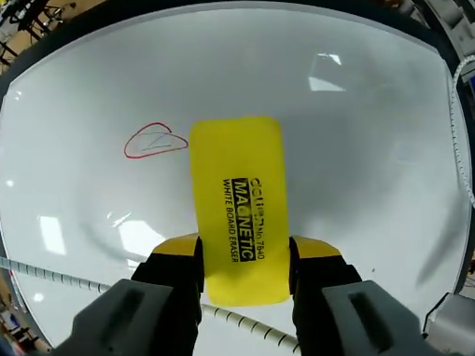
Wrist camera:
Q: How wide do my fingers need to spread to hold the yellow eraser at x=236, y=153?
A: 46 mm
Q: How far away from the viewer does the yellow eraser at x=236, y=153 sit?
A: It's 98 mm away.
